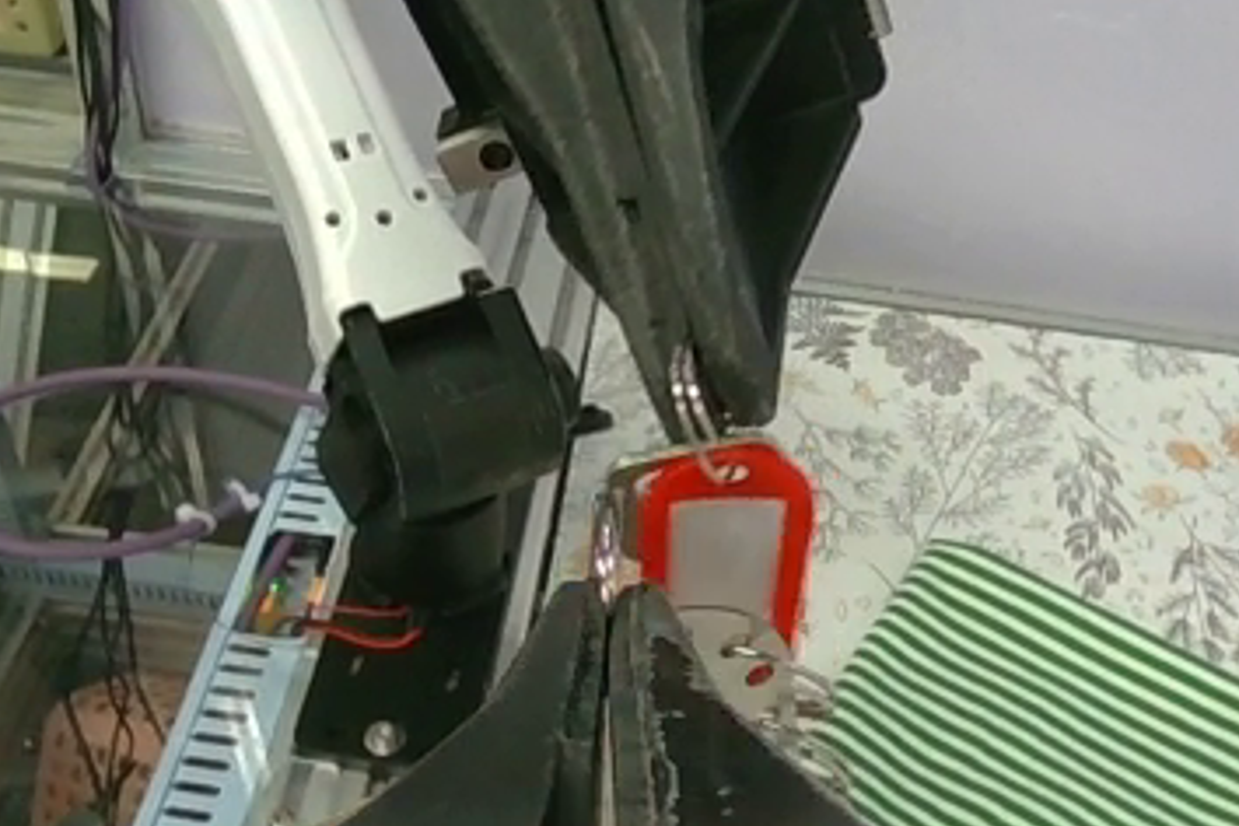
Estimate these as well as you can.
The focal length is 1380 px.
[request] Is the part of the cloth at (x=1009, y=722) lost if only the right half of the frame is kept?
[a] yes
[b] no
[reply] b
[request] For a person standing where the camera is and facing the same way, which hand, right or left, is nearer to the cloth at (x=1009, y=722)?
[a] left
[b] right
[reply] b
